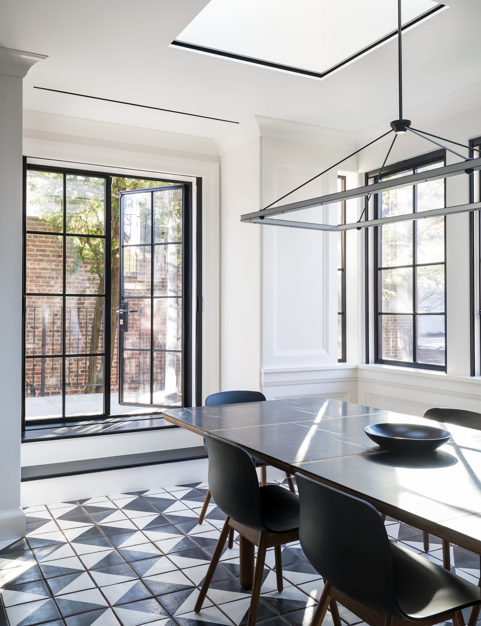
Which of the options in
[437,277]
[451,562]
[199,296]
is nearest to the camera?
[451,562]

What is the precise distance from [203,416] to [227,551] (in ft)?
2.85

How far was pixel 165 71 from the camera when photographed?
11.6ft

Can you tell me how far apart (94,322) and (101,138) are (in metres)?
1.61

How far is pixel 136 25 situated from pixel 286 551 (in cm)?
316

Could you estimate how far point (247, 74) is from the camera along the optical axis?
357 centimetres

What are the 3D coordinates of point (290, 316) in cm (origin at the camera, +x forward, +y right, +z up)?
(460, 44, -3)

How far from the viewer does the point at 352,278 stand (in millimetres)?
5051

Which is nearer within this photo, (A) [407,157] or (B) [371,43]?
(B) [371,43]

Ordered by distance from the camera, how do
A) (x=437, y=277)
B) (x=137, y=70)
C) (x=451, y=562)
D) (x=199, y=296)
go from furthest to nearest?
(x=199, y=296)
(x=437, y=277)
(x=137, y=70)
(x=451, y=562)

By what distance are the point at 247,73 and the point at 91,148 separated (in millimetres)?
1621

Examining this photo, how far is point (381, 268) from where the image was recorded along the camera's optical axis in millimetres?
4855

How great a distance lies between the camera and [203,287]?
16.4 ft

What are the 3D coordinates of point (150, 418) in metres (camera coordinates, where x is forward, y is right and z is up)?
(5.02, -0.86, -1.00)

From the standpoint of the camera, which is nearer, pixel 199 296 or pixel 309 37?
pixel 309 37

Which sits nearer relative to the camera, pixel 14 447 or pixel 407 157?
pixel 14 447

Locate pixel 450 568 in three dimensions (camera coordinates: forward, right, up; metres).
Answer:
(2.81, 1.11, -1.35)

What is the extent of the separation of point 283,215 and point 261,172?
410 mm

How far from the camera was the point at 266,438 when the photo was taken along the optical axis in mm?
2535

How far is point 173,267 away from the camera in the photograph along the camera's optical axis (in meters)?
5.11

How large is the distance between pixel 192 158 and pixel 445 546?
3759mm

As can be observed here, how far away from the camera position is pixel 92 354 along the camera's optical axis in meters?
4.78

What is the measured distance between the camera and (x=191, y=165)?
4910mm
